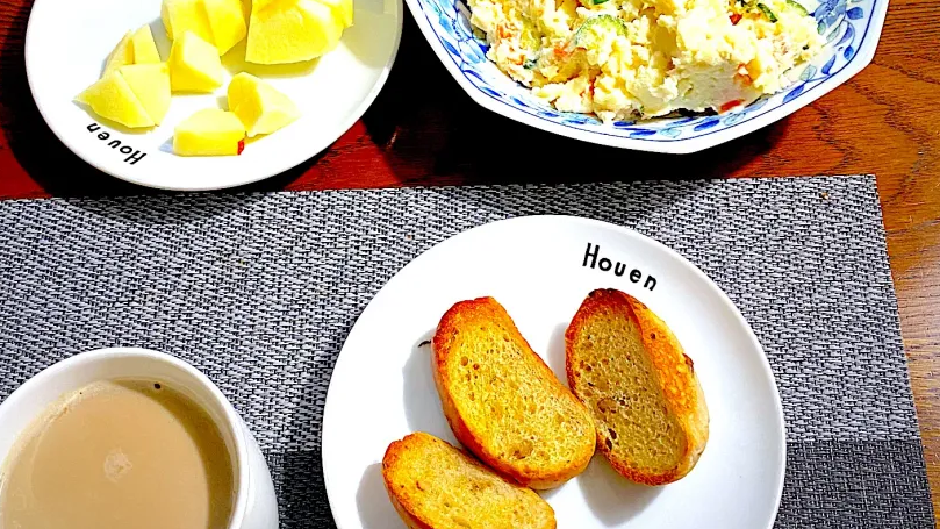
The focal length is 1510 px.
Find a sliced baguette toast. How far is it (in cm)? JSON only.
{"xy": [636, 388], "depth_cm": 54.3}
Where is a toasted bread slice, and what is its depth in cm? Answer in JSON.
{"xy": [507, 399], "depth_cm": 54.4}
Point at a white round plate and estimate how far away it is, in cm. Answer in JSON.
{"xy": [602, 516], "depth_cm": 53.6}
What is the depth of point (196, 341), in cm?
59.1
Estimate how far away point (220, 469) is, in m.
0.505
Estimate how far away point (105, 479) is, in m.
0.504
